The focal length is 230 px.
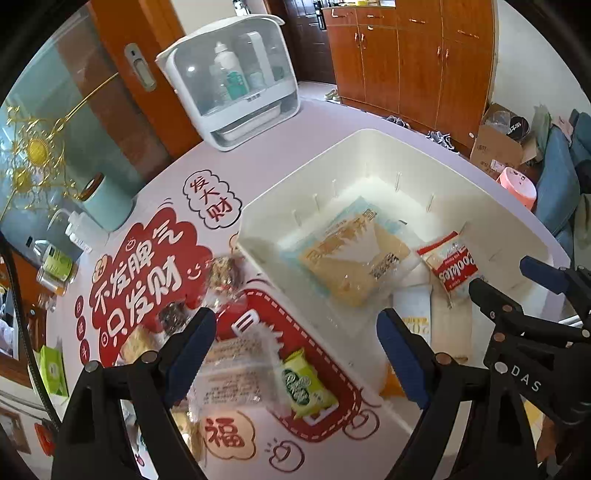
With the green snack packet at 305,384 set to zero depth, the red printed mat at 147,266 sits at 150 mm.
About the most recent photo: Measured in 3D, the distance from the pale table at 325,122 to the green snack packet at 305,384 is 491 mm.
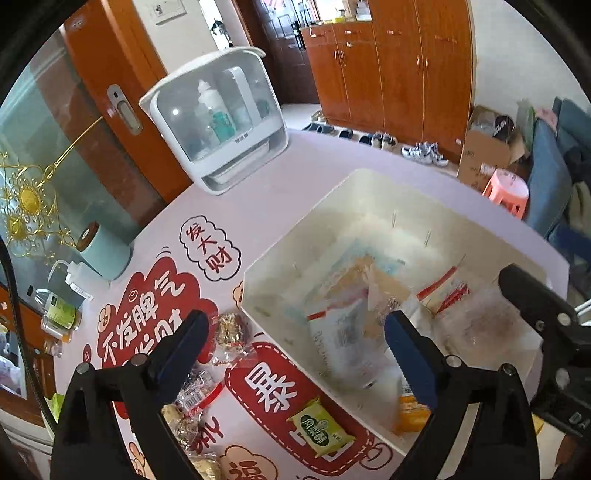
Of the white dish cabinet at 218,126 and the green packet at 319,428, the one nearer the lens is the green packet.
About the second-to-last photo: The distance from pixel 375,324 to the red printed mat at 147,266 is 373 mm.
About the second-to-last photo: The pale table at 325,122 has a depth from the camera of 447 mm.
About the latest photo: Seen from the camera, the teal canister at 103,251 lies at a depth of 385 mm.
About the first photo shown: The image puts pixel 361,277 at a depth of 227 mm.
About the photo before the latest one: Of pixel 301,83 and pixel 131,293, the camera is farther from pixel 301,83.
